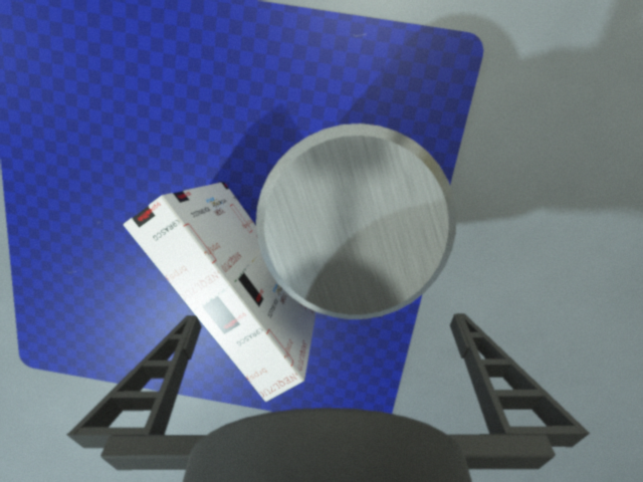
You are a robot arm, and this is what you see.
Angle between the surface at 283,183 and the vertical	89 degrees
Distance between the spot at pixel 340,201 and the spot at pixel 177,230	3 inches
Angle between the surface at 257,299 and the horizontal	90 degrees
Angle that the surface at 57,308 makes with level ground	0 degrees
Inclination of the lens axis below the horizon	75 degrees
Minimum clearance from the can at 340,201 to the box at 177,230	1 inch
